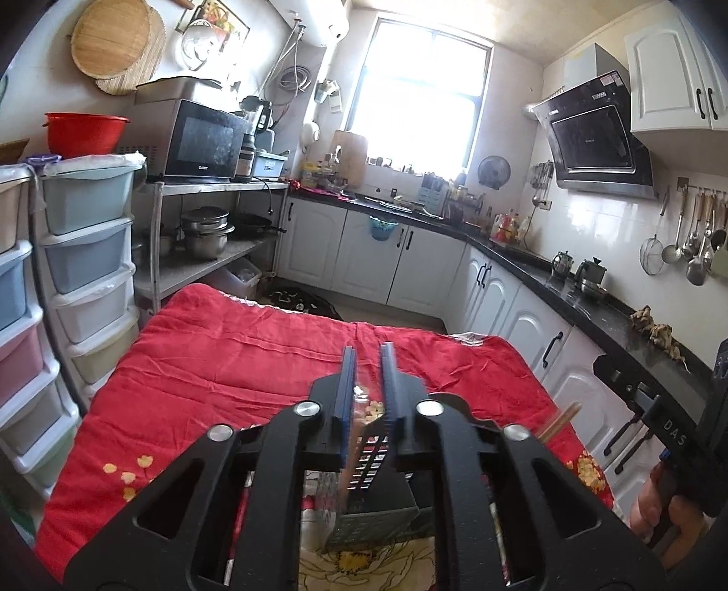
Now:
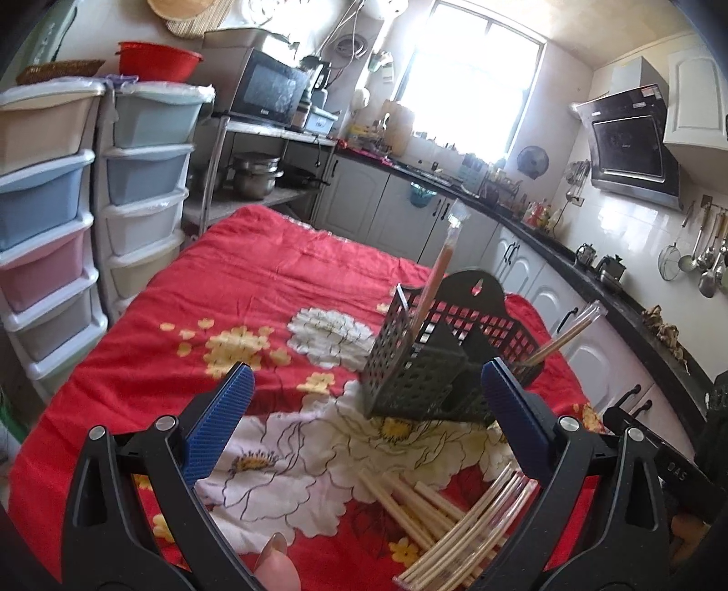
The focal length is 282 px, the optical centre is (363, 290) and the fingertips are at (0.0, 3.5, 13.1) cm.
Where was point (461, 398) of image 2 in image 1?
[425, 522]
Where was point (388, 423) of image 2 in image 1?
[344, 558]
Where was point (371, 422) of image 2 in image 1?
[325, 559]
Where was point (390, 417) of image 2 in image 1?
[346, 551]
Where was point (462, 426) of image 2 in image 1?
[431, 541]
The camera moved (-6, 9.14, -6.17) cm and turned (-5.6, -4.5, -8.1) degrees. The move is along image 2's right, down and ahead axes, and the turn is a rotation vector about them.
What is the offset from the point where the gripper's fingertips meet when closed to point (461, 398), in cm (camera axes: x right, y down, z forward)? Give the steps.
Match in image 1: (425, 522)
Lens distortion: too large to triangulate
Estimated depth ≈ 27.1 cm
Right of the camera ≈ 10.4 cm
Down from the camera ≈ 11.6 cm
From the fingertips = (right, down, depth) − fingertips = (10.4, 11.6, 27.1) − (0.0, 3.5, 13.1) = (10.4, 8.1, 14.0) cm
Between the fingers? no
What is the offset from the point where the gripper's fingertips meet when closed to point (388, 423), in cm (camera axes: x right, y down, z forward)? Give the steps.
Match in image 1: (344, 558)
Lens distortion: too large to triangulate
Estimated depth ≈ 25.3 cm
Right of the camera ≈ 2.5 cm
Down from the camera ≈ 13.1 cm
From the fingertips = (right, down, depth) − fingertips = (2.5, 13.1, 25.3) − (0.0, 3.5, 13.1) = (2.5, 9.6, 12.2) cm
Between the fingers? no
